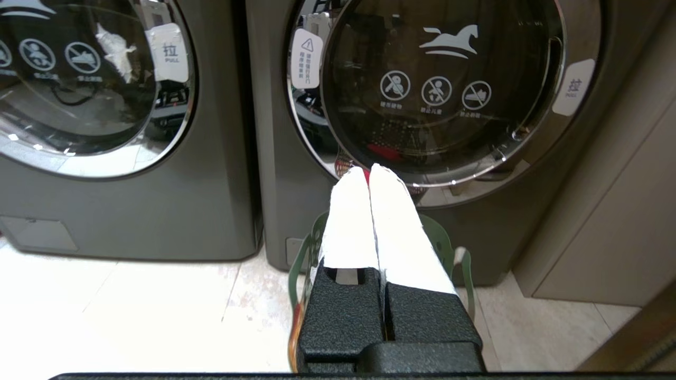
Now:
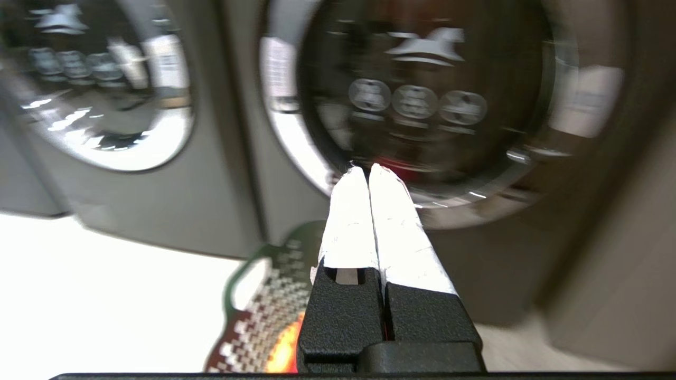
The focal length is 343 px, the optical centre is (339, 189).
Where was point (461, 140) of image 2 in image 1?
[467, 123]
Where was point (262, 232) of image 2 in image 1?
[254, 231]
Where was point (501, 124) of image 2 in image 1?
[502, 108]
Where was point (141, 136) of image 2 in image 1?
[123, 137]
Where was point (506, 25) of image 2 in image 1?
[514, 24]
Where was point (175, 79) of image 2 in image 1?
[176, 72]
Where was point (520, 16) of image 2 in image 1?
[525, 17]
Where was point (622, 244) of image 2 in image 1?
[581, 201]
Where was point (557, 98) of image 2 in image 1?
[548, 85]
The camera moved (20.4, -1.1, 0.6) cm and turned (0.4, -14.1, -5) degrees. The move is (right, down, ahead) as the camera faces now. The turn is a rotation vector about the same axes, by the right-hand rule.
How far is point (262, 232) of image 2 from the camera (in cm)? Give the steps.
Same point in image 1: (254, 231)
Lens distortion: small
Corrected for the turn = (254, 231) rotated by (-0.4, 14.1, 5) degrees = (337, 228)
Disparity in x = 337 - 262 = 75 px
Pixels from centre = 337 - 339 = -2 px
Depth = (focal length * move right - pixels from centre * move ahead) / disparity = (343 * 20.4 - (-2) * 0.6) / 75 = (6997.2 - (-1.2)) / 75 = 6998.4 / 75 = 93.3 cm
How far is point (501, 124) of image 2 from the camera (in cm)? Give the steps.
Same point in image 1: (502, 108)
Lens distortion: small
Corrected for the turn = (502, 108) rotated by (-0.4, 14.1, 5) degrees = (630, 118)
Disparity in x = 630 - 501 = 129 px
Pixels from centre = 630 - 339 = 291 px
Depth = (focal length * move right - pixels from centre * move ahead) / disparity = (343 * 20.4 - 291 * 0.6) / 129 = (6997.2 - 174.6) / 129 = 6822.6 / 129 = 52.9 cm
